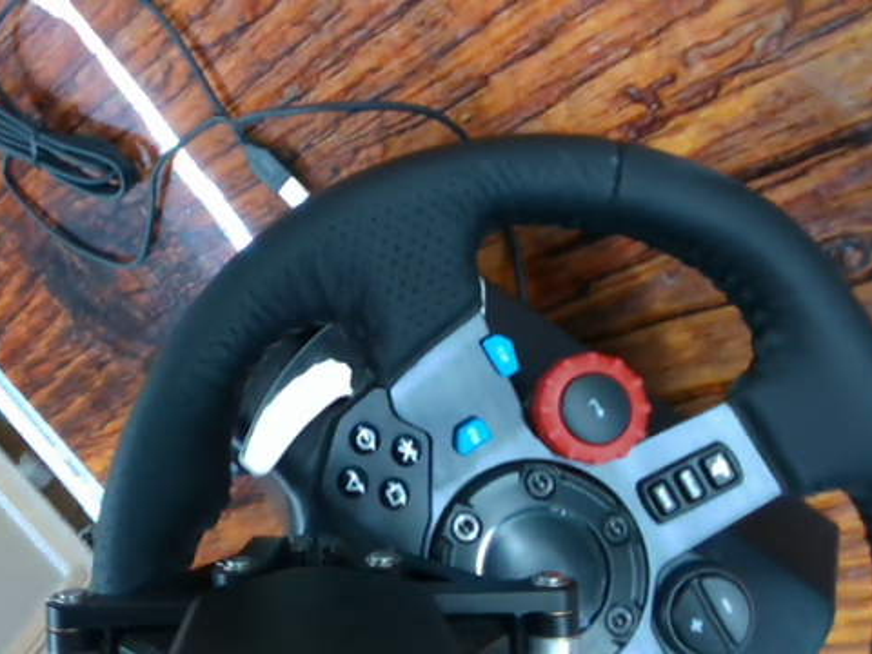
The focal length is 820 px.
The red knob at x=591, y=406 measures 3.6 cm across.
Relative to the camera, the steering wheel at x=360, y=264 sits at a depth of 25.3 cm.
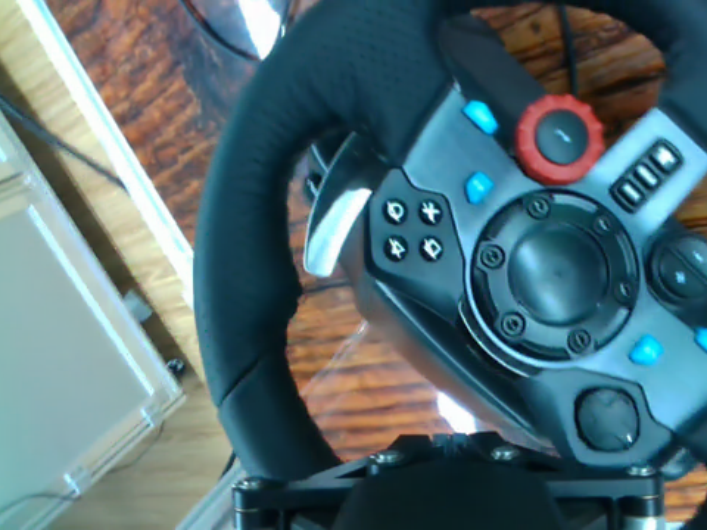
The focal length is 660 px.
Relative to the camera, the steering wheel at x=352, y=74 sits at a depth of 25.0 cm.
